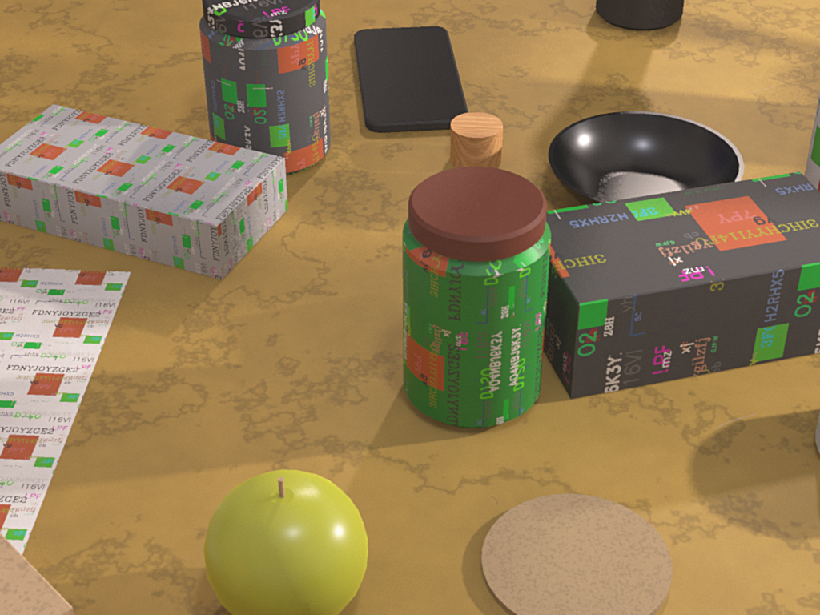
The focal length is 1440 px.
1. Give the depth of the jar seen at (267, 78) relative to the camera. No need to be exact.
37in
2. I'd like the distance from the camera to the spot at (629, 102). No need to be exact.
42in
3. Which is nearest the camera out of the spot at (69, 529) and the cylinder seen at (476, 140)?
the spot at (69, 529)
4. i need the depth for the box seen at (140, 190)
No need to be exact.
35in
